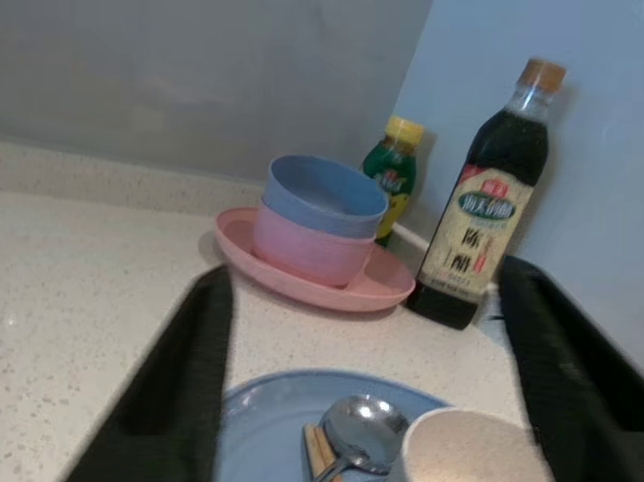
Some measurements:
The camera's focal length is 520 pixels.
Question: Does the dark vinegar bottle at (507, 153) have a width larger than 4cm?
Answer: yes

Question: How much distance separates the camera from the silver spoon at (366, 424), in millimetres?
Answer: 281mm

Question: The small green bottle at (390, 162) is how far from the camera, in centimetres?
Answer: 58.8cm

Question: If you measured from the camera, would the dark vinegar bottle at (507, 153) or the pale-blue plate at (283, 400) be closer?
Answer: the pale-blue plate

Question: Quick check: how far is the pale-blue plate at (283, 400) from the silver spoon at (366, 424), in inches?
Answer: 1.8in

